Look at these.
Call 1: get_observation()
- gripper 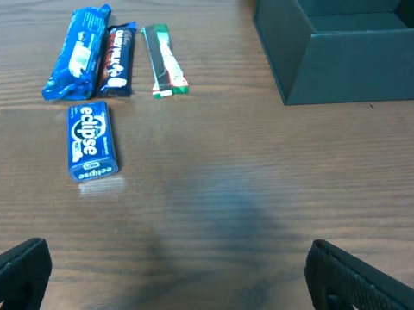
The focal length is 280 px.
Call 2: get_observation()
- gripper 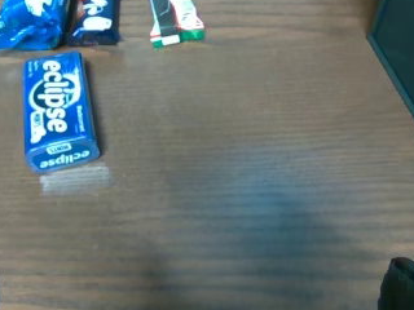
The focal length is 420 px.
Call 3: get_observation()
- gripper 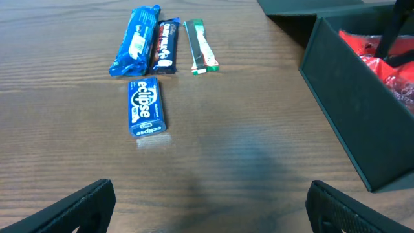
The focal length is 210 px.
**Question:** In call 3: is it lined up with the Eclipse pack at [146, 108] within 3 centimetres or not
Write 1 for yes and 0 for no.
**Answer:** 0

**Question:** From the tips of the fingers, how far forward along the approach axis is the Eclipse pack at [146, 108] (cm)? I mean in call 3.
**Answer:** 15.1

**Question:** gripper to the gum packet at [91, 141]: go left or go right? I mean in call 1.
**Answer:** left

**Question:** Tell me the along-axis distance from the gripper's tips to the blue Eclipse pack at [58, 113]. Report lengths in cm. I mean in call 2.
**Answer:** 15.2

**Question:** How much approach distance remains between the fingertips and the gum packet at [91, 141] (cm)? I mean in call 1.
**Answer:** 15.2

